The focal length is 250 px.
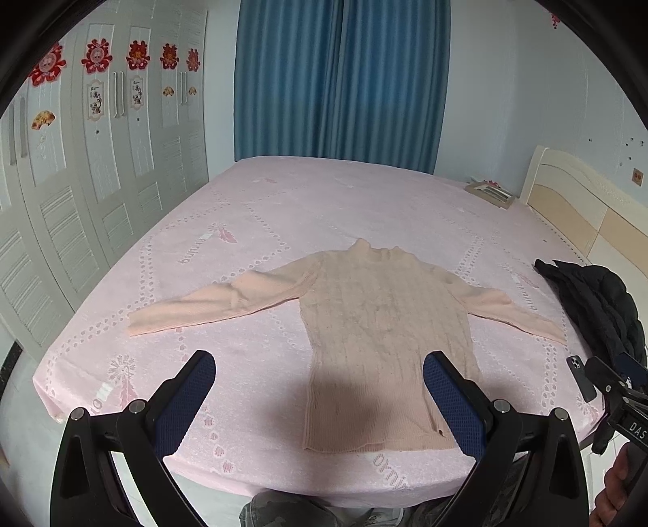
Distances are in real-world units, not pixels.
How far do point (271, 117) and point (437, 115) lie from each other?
1567 millimetres

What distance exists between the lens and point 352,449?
302 mm

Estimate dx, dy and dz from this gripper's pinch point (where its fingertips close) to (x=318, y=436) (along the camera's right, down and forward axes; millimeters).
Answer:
(-2, 192, 186)

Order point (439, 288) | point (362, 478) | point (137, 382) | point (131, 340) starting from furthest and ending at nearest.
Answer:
1. point (439, 288)
2. point (131, 340)
3. point (137, 382)
4. point (362, 478)

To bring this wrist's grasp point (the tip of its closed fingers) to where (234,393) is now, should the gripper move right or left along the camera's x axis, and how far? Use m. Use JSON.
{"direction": "left", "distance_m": 0.139}

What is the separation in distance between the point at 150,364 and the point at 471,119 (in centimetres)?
286.5

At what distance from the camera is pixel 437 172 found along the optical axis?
2164 mm

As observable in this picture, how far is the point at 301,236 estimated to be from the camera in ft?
2.489

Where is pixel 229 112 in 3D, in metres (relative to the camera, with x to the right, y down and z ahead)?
(-0.909, -1.702, 1.997)

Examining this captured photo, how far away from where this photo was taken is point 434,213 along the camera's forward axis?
1.011 m

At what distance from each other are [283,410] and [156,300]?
39.9cm

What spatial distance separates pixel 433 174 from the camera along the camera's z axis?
2161 millimetres

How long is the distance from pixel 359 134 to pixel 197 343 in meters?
2.249

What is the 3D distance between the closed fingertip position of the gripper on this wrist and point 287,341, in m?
0.345

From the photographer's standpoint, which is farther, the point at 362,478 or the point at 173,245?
the point at 173,245

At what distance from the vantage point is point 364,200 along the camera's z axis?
1048mm

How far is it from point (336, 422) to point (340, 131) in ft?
7.532

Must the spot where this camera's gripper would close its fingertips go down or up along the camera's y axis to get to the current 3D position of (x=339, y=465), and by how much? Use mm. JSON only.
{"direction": "down", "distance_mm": 227}

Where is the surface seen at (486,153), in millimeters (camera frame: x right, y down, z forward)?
(1734, -1316, 1927)

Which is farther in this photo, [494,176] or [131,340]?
[494,176]

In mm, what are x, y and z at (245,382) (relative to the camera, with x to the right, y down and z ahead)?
(-124, 171, 384)

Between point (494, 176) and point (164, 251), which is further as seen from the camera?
point (494, 176)

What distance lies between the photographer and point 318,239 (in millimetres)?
751

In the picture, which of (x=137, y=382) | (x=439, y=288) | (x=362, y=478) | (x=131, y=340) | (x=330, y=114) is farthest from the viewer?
(x=330, y=114)

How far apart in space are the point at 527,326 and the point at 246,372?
707mm

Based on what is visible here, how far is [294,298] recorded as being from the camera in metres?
0.548

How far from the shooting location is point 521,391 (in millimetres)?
359
